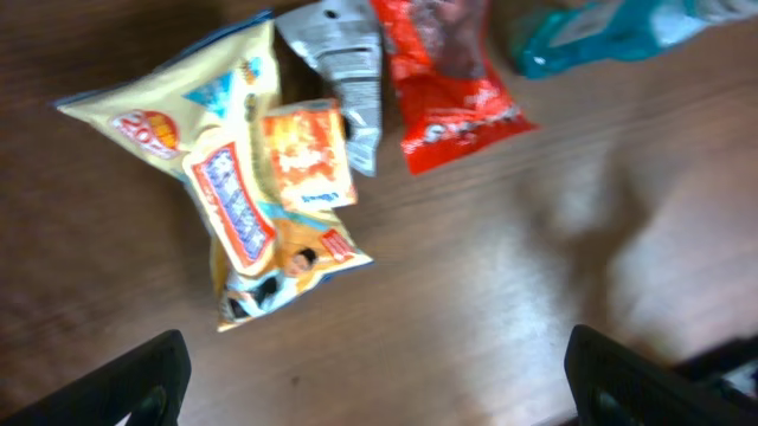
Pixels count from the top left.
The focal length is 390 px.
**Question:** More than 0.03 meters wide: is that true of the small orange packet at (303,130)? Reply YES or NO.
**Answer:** YES

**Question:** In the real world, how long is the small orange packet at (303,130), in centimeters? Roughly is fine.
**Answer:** 8 centimeters

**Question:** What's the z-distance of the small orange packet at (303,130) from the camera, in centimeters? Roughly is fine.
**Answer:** 26 centimeters

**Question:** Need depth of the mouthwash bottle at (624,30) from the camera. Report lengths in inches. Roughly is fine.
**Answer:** 9 inches

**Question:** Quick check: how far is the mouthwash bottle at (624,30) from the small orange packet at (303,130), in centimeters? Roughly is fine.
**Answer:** 21 centimeters

